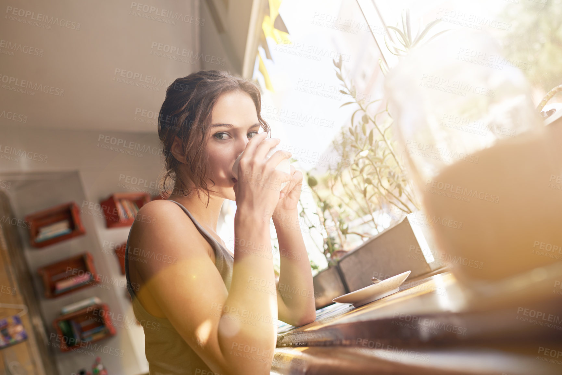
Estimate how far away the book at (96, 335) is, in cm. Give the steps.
Opposite edges: (82, 337), (108, 330)
True span ≈ 23.6 cm
Span in the image = √((108 − 82)² + (337 − 330)²) = 27 px
Focal length ≈ 290 px
Distance from the camera = focal length × true span / span in the image = 290 × 23.6 / 27 = 253.5 cm
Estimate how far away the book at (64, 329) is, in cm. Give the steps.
Opposite edges: (62, 320), (69, 336)
True span ≈ 14.9 cm
Span in the image = √((69 − 62)² + (336 − 320)²) = 17 px
Distance from the camera = focal length × true span / span in the image = 290 × 14.9 / 17 = 254.2 cm
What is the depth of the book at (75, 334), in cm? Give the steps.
Opposite edges: (73, 319), (79, 344)
True span ≈ 21.6 cm
Span in the image = √((79 − 73)² + (344 − 319)²) = 26 px
Distance from the camera = focal length × true span / span in the image = 290 × 21.6 / 26 = 240.9 cm
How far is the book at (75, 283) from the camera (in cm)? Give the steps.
Opposite edges: (55, 288), (92, 276)
True span ≈ 33.6 cm
Span in the image = √((92 − 55)² + (288 − 276)²) = 39 px
Distance from the camera = focal length × true span / span in the image = 290 × 33.6 / 39 = 249.8 cm
